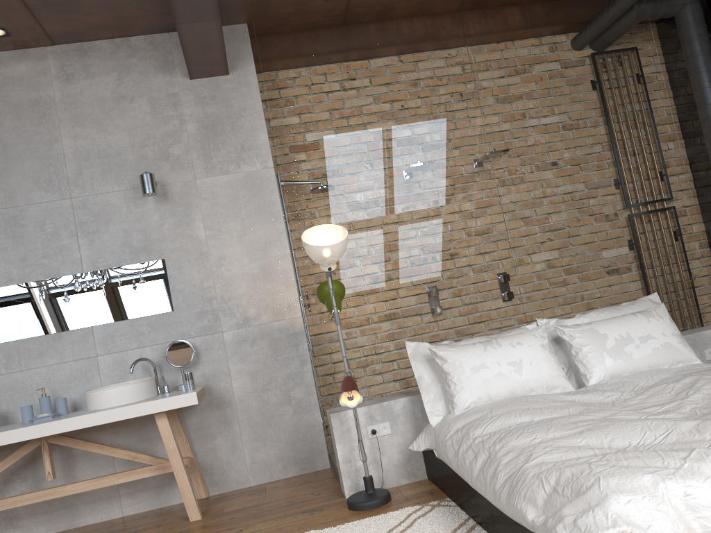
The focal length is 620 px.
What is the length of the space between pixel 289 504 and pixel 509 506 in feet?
6.01

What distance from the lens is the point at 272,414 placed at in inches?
173

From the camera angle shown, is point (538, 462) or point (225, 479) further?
point (225, 479)

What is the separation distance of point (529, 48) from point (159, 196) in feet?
9.26

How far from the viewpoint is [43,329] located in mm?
4226

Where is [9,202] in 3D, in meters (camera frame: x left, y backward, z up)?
(2.41, -4.29, 0.44)

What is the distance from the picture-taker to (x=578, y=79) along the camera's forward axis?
4.33 m

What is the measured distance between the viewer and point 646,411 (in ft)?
8.99

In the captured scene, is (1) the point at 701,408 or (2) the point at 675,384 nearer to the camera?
(1) the point at 701,408

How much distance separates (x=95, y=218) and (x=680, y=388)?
3791mm

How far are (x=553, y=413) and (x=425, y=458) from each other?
0.95 m

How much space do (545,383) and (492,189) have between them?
140 cm

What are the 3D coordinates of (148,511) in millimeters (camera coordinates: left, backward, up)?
(1407, -4180, -1666)

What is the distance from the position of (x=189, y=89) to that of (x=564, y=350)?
320cm

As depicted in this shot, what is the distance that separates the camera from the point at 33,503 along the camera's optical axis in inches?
162

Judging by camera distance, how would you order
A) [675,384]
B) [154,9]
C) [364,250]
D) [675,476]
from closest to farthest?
[675,476]
[675,384]
[364,250]
[154,9]

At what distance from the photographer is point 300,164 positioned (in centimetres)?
397

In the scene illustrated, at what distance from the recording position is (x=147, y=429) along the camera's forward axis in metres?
4.27

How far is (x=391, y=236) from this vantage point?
401 centimetres

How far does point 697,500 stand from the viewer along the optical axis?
1.77 m

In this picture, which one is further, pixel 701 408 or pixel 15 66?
pixel 15 66

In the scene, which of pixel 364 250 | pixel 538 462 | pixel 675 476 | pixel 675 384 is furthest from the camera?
pixel 364 250

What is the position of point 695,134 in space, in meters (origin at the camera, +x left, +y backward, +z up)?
(-3.00, -5.43, 1.17)
